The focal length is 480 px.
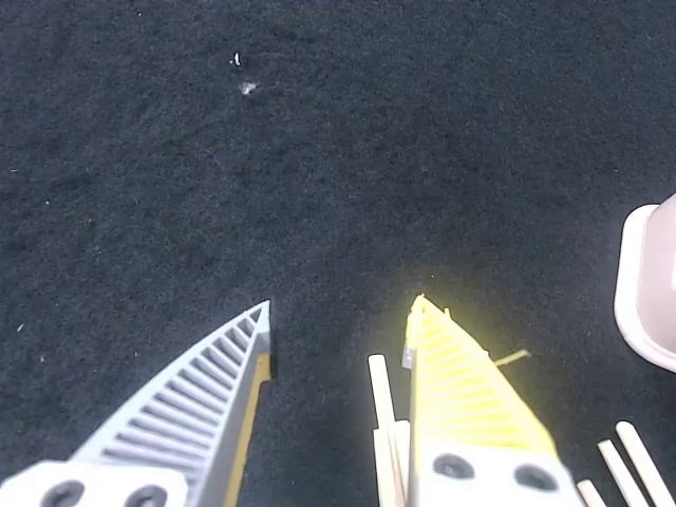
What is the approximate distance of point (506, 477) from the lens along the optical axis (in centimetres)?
7.4

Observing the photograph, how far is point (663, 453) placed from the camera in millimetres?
176

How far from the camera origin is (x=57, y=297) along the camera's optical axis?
6.71 inches

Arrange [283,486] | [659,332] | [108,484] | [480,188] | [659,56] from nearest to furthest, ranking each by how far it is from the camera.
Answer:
[108,484] → [283,486] → [659,332] → [480,188] → [659,56]

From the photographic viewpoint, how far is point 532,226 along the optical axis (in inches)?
8.20

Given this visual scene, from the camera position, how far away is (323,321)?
179 millimetres

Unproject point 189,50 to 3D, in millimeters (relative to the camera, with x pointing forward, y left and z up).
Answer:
(225, 69, 95)

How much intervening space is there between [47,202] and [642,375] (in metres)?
0.241

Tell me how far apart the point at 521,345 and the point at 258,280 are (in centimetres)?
10.5

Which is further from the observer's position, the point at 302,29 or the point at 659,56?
the point at 659,56

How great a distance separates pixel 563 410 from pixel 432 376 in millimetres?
101

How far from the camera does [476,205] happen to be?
209 millimetres

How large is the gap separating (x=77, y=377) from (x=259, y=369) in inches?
3.28

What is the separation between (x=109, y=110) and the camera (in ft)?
0.673

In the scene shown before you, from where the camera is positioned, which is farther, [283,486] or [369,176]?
[369,176]

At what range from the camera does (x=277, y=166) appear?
20.5 centimetres

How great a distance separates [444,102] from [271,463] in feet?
0.576

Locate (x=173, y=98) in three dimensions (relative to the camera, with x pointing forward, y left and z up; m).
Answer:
(0.212, 0.072, 0.069)

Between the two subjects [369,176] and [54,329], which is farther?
[369,176]

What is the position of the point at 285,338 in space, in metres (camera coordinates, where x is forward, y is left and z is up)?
(0.175, 0.019, -0.031)

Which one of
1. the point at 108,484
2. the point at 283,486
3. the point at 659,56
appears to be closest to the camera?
the point at 108,484

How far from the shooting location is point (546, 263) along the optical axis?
0.661 ft

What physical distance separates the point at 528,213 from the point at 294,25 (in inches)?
5.74
